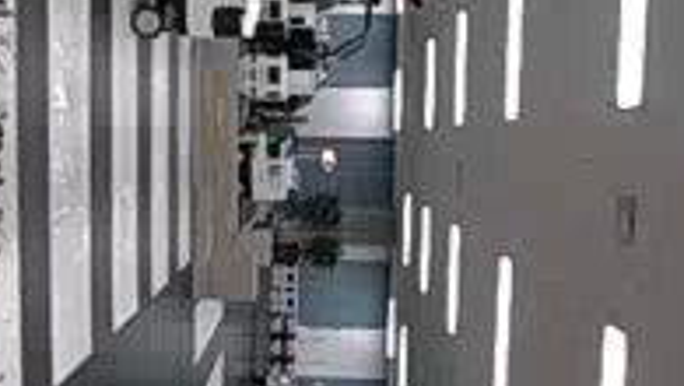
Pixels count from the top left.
Along the optical axis, the surface at 450,377 lies beyond the surface at 117,29 by 4.76 m.
Seen from the camera, the surface at 394,138 lies at a depth of 14.18 m.
The surface at 450,377 lies at a distance from the surface at 394,138 of about 6.25 m.
Along the camera's viewing axis, the surface at 47,117 is 2.96 m out.
The 3D distance between the surface at 47,117 and the surface at 591,264 comes to 3.23 m.
From the lens, the surface at 212,363 is about 7.86 m away.
Between the surface at 29,356 and the surface at 591,264, the one more in the foreground is the surface at 29,356.
Measured point to point, the surface at 29,356 and the surface at 117,29 are 1.93 m apart.
